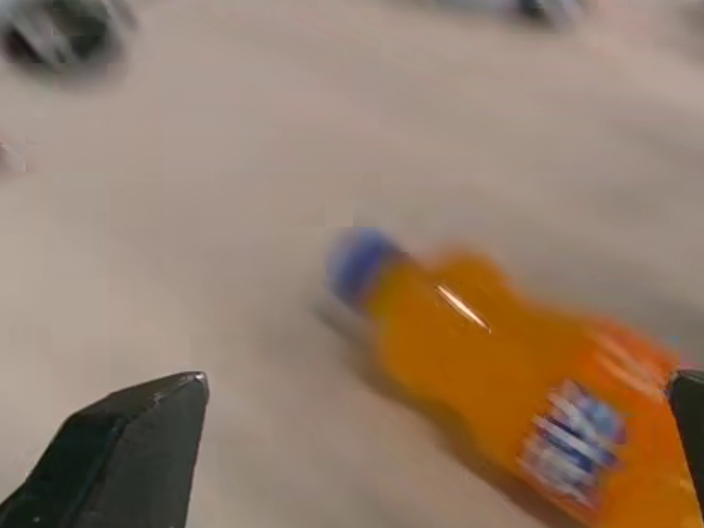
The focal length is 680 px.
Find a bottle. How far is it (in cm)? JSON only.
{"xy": [553, 392], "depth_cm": 19.2}
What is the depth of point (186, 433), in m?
0.09
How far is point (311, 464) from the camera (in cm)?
20.6
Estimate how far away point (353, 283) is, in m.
0.24
